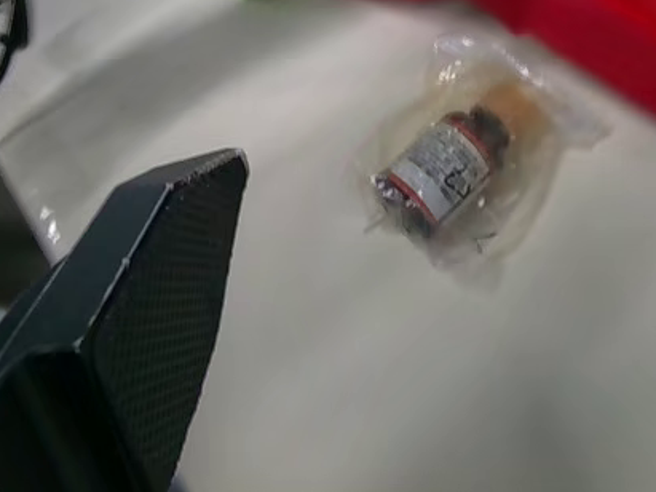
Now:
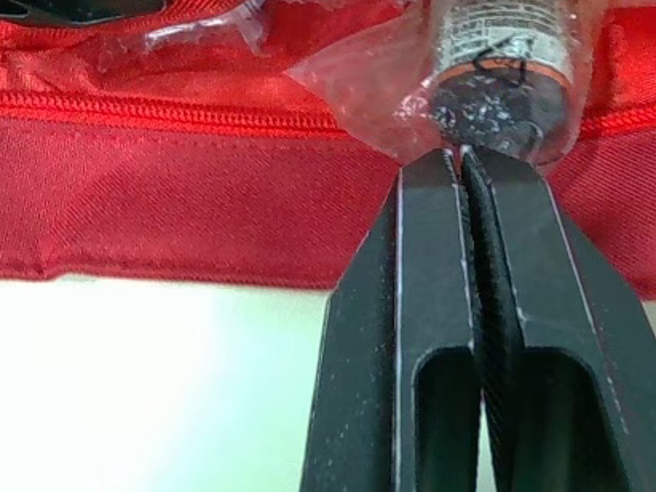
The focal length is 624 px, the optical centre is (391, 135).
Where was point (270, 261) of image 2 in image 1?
out of view
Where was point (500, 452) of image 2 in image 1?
on the gripper
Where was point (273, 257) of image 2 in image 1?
out of view
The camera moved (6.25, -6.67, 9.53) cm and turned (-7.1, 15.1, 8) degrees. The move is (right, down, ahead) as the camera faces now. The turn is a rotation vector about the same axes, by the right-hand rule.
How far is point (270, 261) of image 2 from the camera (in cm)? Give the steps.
Match in image 1: out of view, so can't triangulate
Depth ≈ 12.0 cm
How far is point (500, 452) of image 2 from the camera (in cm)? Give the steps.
Match in image 1: it moves with the camera, so can't triangulate
Depth ≈ 6.7 cm
